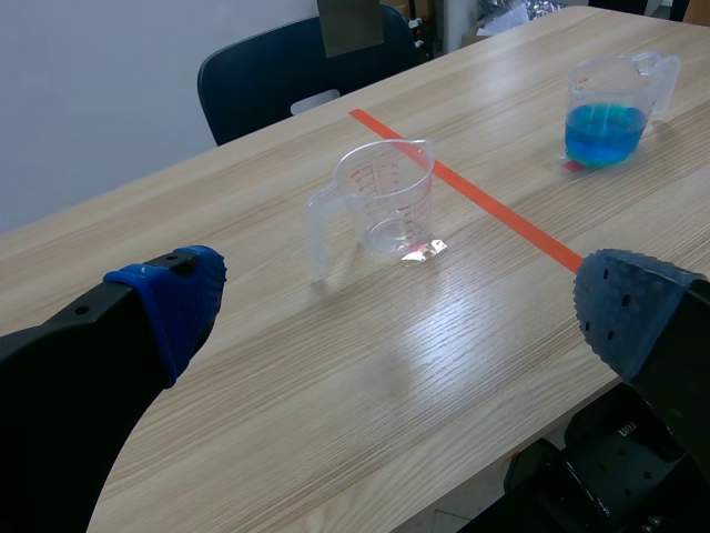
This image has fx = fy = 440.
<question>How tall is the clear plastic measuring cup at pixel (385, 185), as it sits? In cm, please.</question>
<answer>8.7 centimeters</answer>
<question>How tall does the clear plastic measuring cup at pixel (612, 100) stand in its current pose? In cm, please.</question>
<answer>8.4 centimeters</answer>
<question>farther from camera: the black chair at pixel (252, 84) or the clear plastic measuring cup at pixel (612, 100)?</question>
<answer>the black chair</answer>
